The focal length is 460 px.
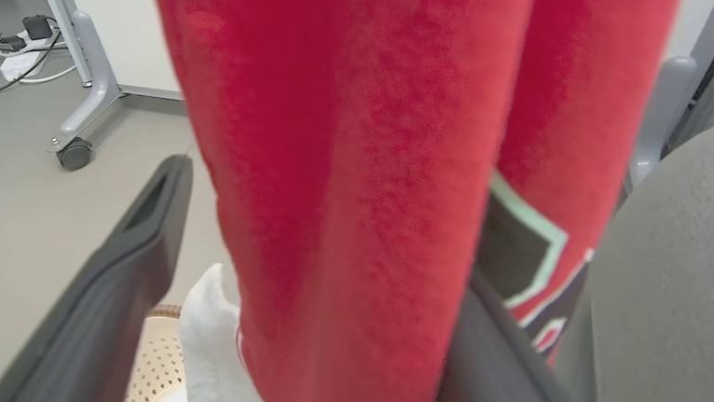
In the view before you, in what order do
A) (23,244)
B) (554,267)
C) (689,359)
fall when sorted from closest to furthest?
1. (554,267)
2. (689,359)
3. (23,244)

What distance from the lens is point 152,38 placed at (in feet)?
2.492

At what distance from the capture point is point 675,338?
1.136ft

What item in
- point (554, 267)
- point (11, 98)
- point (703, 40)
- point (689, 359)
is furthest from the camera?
point (11, 98)

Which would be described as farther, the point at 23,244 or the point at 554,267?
the point at 23,244

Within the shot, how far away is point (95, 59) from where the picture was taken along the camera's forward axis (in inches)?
31.81

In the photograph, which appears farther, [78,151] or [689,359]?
[78,151]

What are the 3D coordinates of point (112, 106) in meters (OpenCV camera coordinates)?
(-0.548, -0.207, 0.940)

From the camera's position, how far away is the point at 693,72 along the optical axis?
0.625 m

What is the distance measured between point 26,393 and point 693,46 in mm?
752

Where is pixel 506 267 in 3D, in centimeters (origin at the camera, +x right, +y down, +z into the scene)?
(2.5, 1.1, 8.4)

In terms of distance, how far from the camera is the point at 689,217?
0.373 metres

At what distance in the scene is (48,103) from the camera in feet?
3.121

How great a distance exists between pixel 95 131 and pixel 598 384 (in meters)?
0.923

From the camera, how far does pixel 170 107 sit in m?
0.939

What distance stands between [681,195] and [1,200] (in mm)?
973

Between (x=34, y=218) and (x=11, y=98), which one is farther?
(x=11, y=98)

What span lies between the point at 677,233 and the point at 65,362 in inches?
16.71

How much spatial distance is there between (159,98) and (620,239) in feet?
2.898

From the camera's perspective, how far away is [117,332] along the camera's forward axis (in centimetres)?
6.7

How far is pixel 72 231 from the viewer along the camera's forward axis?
70.6 centimetres

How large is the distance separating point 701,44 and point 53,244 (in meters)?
0.966

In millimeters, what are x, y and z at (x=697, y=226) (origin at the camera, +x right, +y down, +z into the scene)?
(242, 17, 362)
